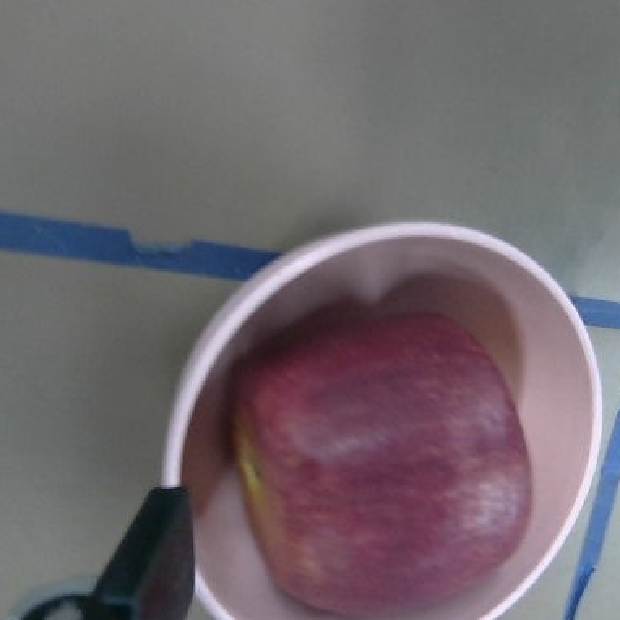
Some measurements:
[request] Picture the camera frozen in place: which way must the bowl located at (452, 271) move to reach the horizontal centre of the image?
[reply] left
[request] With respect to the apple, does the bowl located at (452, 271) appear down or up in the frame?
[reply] up
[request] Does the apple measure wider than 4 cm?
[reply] yes
